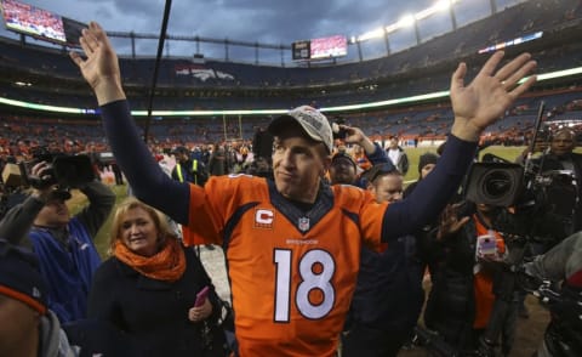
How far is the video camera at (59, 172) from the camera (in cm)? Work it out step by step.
Opposite edges: (20, 170), (95, 171)
Actual size ≈ 39.1 cm
Apparent size = √((95 − 20)² + (171 − 170)²) = 75 px
Focal length ≈ 320 px
Depth = focal length × actual size / apparent size = 320 × 39.1 / 75 = 166.8 cm
